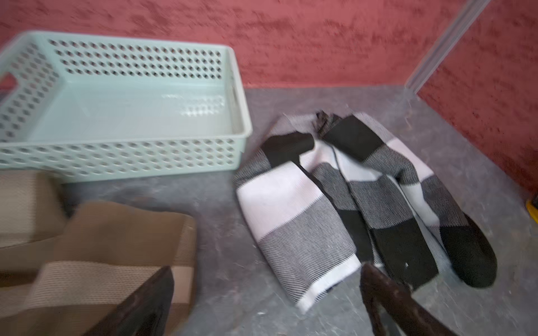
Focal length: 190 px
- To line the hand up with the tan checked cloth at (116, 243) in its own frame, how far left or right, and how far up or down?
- left 6.0 in / down 2.5 in
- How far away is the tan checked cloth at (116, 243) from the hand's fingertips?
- 7.2 in
